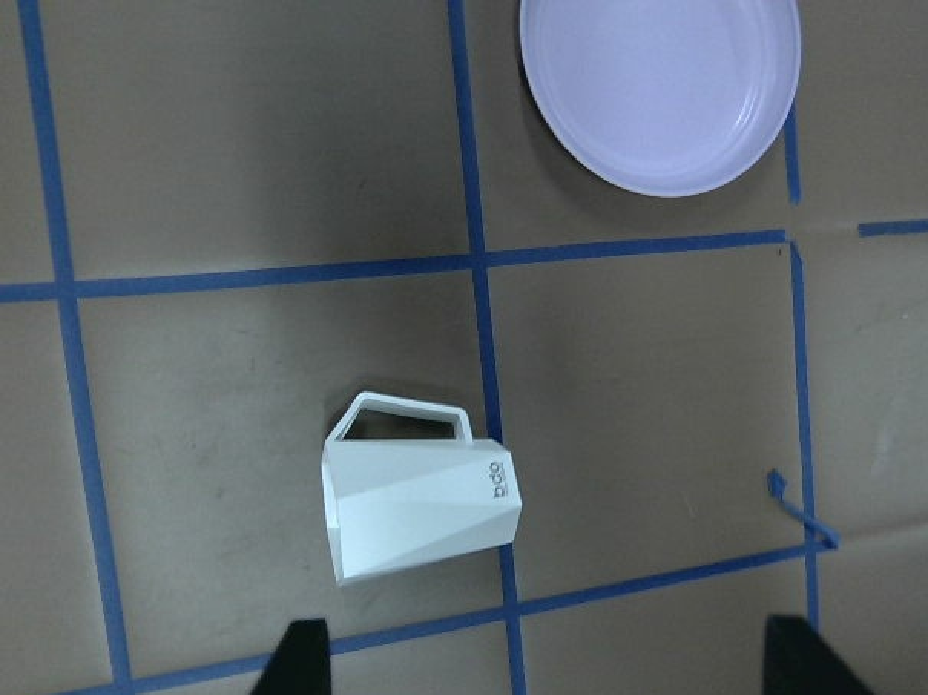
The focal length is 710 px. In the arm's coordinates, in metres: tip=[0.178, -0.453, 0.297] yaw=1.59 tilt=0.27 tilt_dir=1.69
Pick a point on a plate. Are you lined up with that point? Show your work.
Plate: at (666, 92)
Spot straight below the gripper: (391, 426)
Offset right in the image ≈ 0.188 m
Offset up in the image ≈ 0.219 m
Image right, in the arm's axes = (cos(yaw), sin(yaw)) = (cos(1.59), sin(1.59)) = (-0.019, 1.000)
Image up, in the arm's axes = (-sin(yaw), cos(yaw)) = (-1.000, -0.019)
Move = offset right · image right + offset up · image up = 0.188 · (-0.019, 1.000) + 0.219 · (-1.000, -0.019) = (-0.223, 0.184) m
Target = tip + move = (0.178, -0.453) + (-0.223, 0.184) = (-0.045, -0.269) m
Length of the move = √((-0.223)² + 0.184²) = 0.289 m
Lined up (within 0.02 m)? 0.289 ≥ 0.02, so no
